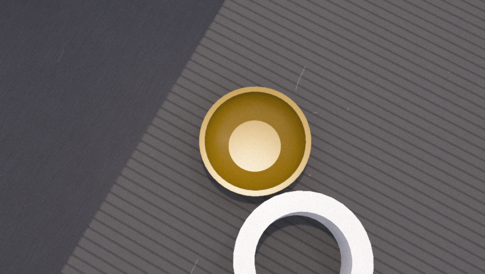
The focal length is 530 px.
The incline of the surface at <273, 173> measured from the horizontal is 35°.
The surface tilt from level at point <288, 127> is 40°.
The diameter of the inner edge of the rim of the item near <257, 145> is 8.6 cm.
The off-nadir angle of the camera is 12°.
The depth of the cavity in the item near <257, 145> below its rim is 2.5 cm.
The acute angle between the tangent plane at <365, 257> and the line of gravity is 90°.
